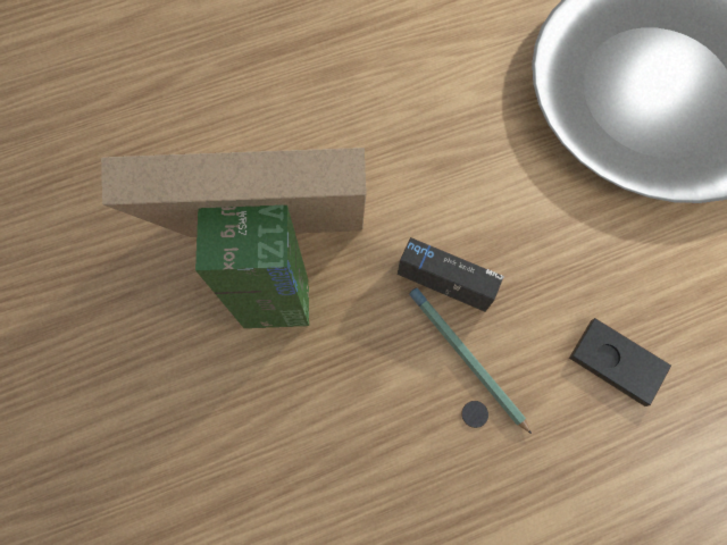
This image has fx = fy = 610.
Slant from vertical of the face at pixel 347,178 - 75 deg
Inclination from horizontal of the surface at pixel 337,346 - 0 deg
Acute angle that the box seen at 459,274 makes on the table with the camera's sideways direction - 24 deg
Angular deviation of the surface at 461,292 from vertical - 1 deg
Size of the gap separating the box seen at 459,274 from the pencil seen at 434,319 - 0.5 centimetres
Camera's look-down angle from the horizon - 72 deg
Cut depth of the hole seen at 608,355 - 0.3 centimetres
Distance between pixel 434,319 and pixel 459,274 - 4.0 centimetres
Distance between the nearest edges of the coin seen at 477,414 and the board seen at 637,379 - 7.0 centimetres
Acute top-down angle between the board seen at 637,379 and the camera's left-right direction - 34 deg
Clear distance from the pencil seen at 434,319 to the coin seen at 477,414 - 0.8 centimetres
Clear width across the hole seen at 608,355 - 1.7 centimetres
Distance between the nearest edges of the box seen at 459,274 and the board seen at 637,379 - 6.6 centimetres
